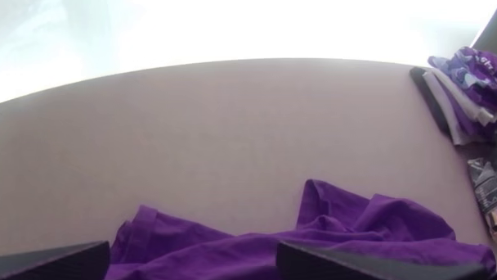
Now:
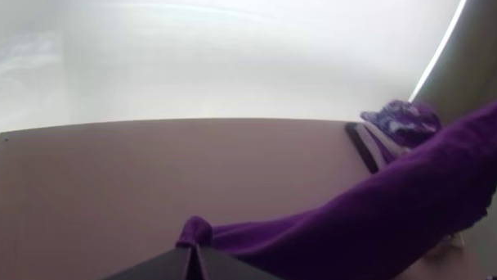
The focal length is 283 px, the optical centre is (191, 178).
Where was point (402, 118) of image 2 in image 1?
[476, 70]
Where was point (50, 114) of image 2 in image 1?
[54, 72]
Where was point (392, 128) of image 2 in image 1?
[468, 82]
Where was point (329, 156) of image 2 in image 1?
[396, 110]
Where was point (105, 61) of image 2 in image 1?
[109, 1]
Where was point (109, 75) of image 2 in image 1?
[118, 17]
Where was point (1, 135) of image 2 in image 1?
out of view
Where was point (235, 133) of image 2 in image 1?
[282, 79]
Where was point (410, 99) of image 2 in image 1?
[470, 46]
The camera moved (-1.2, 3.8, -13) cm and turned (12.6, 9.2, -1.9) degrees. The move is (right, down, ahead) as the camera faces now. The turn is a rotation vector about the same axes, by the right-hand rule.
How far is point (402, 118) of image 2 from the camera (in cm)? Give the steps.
In image 1: (476, 70)
Lens distortion: too large to triangulate
Depth by eye ≈ 60.0 cm
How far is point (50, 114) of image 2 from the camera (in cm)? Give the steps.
In image 1: (54, 72)
Lens distortion: too large to triangulate
Depth by eye ≈ 63.7 cm
